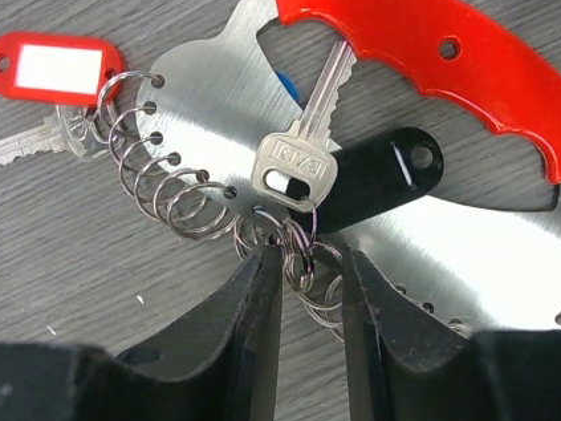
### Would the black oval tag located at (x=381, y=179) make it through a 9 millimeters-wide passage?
No

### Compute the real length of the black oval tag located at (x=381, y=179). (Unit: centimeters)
3.6

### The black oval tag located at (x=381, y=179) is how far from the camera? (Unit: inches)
6.1

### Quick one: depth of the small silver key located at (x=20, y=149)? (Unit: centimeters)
17.3

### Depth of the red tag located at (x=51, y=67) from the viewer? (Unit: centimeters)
16.6

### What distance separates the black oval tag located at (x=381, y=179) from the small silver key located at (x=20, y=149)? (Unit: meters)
0.121

